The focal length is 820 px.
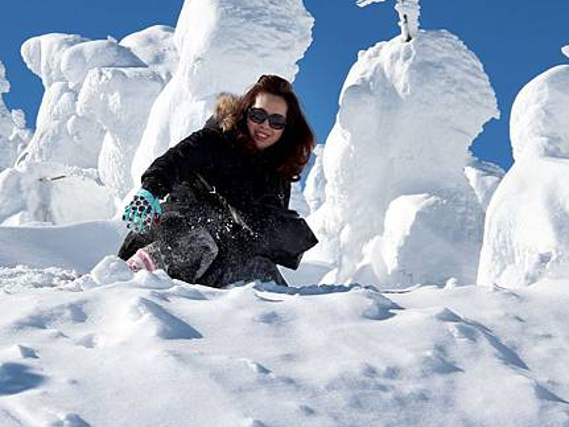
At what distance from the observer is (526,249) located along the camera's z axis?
6717 mm

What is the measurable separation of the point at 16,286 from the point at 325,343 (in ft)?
5.39

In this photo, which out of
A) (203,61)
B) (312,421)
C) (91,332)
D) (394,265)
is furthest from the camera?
(203,61)

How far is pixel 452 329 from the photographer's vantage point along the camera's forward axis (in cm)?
235

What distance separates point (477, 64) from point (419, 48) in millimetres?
726

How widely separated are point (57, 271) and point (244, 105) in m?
1.29

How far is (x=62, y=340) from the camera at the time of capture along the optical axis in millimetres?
2173

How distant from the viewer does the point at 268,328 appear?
233 centimetres

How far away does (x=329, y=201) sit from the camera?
10.6 meters

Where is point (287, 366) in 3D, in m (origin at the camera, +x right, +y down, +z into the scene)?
(0.01, 0.38, 2.06)

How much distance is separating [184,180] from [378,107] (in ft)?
21.5

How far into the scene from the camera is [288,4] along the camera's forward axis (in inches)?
452

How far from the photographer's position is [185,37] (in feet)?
39.0

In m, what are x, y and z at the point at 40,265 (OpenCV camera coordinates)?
(-2.23, 0.47, 7.36)

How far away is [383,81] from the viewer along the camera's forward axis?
9.98 m

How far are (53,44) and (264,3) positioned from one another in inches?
548

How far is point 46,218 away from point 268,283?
15161 mm

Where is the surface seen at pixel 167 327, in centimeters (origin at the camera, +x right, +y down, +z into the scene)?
(-33, 31, 225)

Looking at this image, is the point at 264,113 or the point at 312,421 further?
the point at 264,113

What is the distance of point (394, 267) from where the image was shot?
363 inches

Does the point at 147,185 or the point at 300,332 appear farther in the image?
the point at 147,185

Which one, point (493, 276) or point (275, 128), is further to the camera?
point (493, 276)

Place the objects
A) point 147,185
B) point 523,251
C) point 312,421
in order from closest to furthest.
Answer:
point 312,421
point 147,185
point 523,251
